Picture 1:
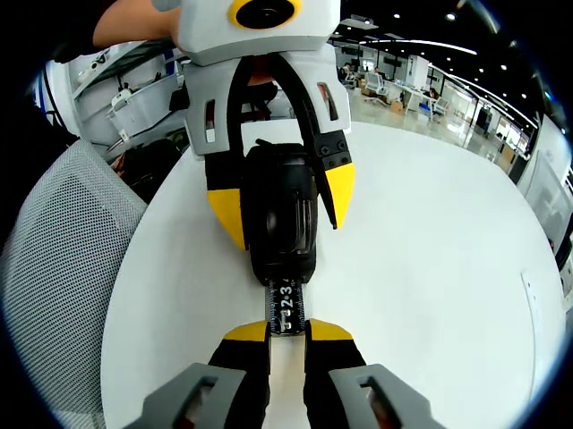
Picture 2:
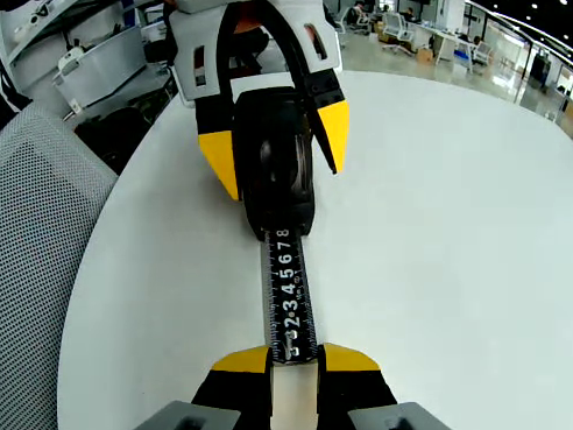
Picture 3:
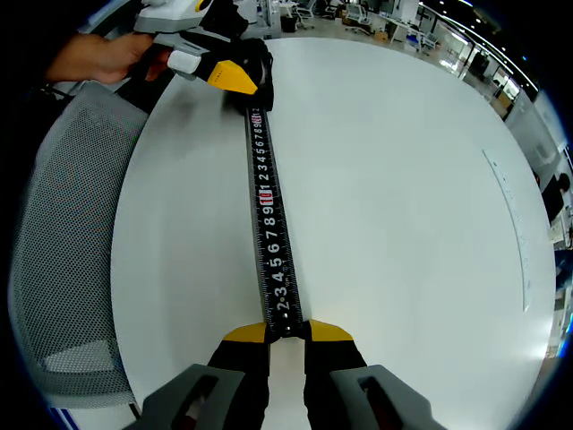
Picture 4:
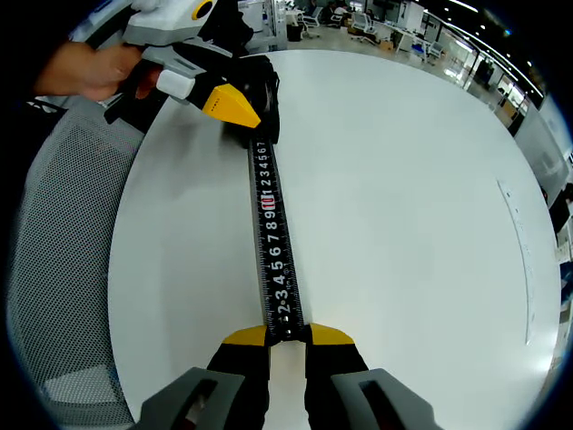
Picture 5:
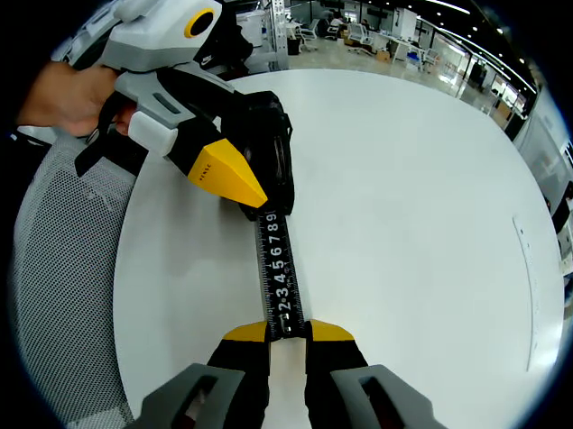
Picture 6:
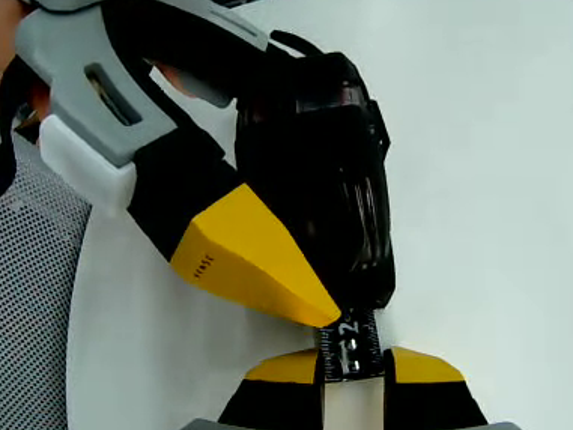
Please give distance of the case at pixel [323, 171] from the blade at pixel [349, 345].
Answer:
6.3cm.
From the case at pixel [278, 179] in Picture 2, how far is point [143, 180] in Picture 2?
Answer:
17.1cm.
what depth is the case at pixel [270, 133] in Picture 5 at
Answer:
12.6cm.
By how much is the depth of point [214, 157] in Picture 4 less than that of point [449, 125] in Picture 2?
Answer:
7.6cm.
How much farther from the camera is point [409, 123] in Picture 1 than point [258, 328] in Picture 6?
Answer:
213.9cm.
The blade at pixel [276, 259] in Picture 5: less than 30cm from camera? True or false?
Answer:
True.
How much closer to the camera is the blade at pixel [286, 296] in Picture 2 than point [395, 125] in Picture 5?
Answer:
8.2cm.
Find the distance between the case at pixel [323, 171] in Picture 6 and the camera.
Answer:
9.8cm.
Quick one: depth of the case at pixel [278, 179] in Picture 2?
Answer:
14.2cm.
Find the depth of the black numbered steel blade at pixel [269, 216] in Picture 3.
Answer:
12.9cm.
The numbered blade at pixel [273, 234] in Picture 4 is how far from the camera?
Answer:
12.4cm.
